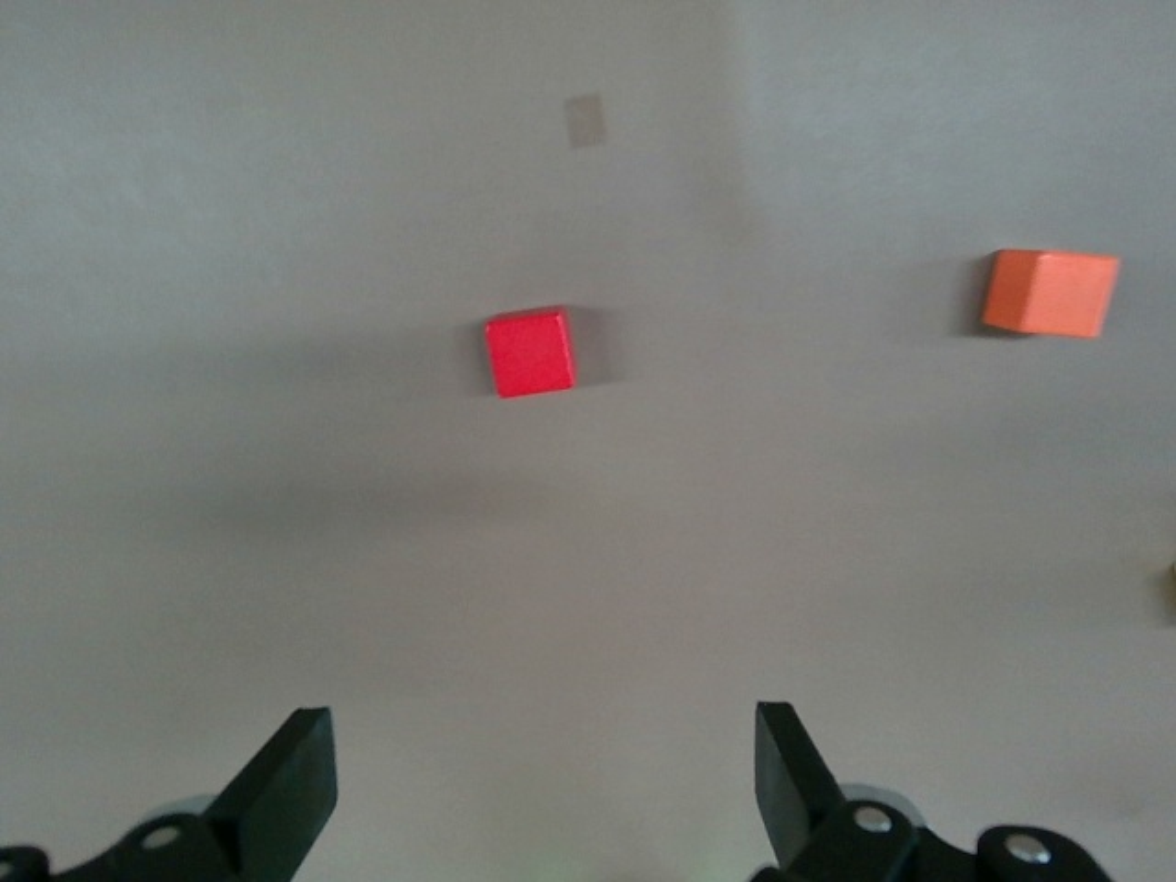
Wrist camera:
d(the orange cube located at (1048, 294), the red block located at (530, 350)) - 32.1 centimetres
the orange cube span across - 5.1 centimetres
the orange cube distance from lens - 43.3 centimetres
